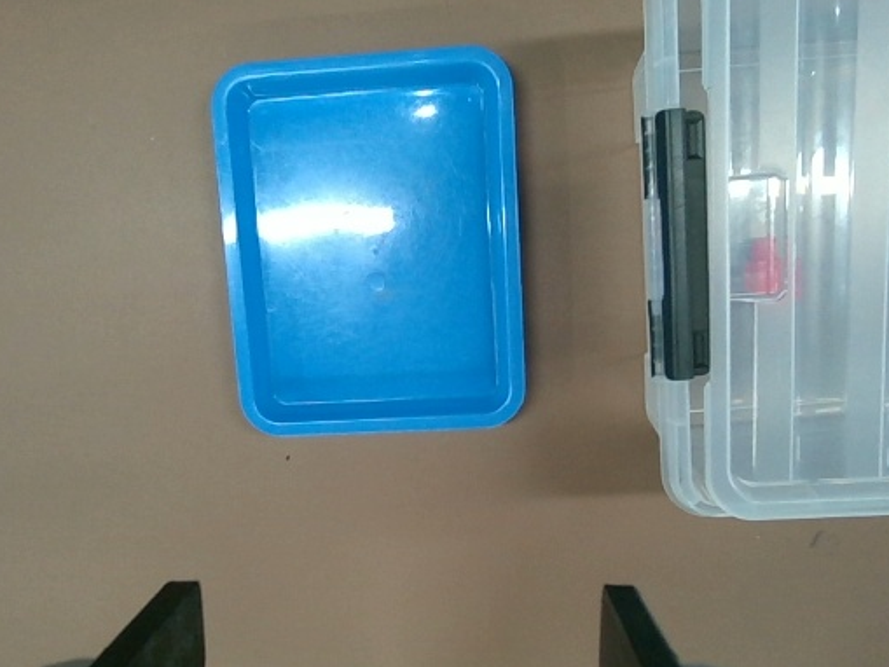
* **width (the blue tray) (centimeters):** 26.4
